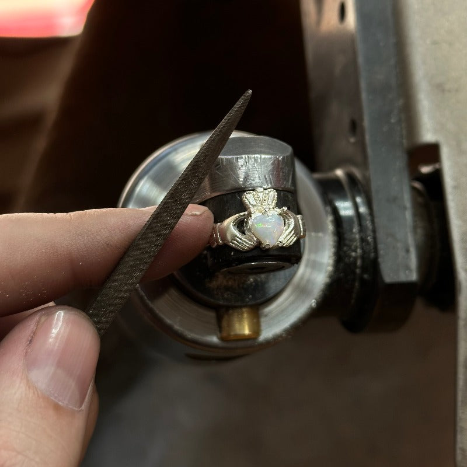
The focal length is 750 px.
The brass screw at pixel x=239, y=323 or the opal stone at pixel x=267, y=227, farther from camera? brass screw
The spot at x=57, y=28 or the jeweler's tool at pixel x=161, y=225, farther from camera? spot at x=57, y=28
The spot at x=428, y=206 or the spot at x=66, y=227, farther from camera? spot at x=428, y=206
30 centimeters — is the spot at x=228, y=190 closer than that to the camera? yes
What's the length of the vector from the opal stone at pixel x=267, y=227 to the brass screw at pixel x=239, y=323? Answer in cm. 3.3
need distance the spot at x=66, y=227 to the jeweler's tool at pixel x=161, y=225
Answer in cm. 2.7
